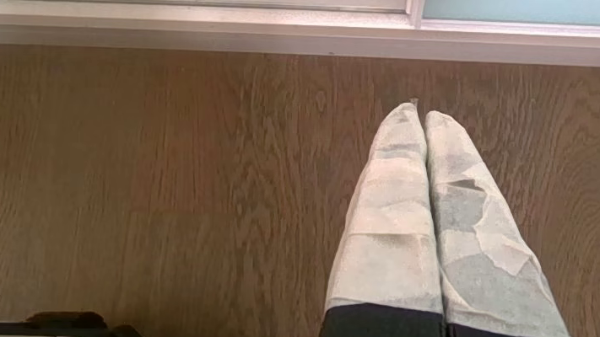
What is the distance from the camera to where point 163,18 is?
0.72m

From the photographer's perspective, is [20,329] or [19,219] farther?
[19,219]

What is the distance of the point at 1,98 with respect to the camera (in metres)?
0.81

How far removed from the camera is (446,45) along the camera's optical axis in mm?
709

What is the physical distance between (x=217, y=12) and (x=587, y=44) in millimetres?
484

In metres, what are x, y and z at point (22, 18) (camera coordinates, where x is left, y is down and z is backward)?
(0.358, -0.197, -0.755)

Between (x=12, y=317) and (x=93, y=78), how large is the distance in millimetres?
326

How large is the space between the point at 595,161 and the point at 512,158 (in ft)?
0.36

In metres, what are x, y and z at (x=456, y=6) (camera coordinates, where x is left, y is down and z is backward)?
(-0.185, -0.193, -0.625)

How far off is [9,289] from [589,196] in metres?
0.76

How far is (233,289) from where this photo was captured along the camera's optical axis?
71.1 cm

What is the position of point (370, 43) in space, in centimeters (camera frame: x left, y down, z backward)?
(-9.7, -16.9, -72.7)

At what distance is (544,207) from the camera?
68.2 centimetres

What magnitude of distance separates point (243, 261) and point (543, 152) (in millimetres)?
421

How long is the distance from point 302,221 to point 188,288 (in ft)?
0.54

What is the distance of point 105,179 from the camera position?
0.76 meters

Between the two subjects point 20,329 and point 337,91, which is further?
point 337,91

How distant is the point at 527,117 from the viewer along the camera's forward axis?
70.9 centimetres

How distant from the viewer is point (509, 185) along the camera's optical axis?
694mm

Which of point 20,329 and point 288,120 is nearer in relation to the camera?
point 20,329

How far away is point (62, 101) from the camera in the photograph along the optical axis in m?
0.79
